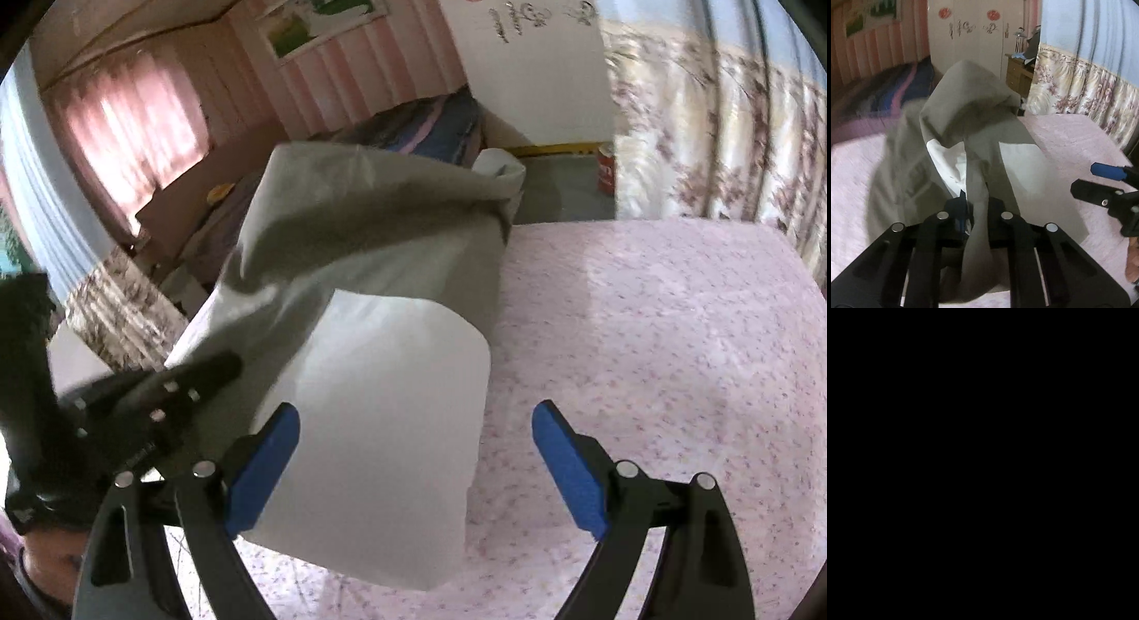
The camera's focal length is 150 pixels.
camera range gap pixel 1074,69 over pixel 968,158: 9.7 in.
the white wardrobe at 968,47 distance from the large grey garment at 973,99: 94.0 in.
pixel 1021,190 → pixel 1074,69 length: 19.9 in.
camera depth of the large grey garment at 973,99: 6.3 in.
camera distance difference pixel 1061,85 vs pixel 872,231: 9.4 in.
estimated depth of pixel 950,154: 5.6 in.
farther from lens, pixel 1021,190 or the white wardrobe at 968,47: The white wardrobe at 968,47.
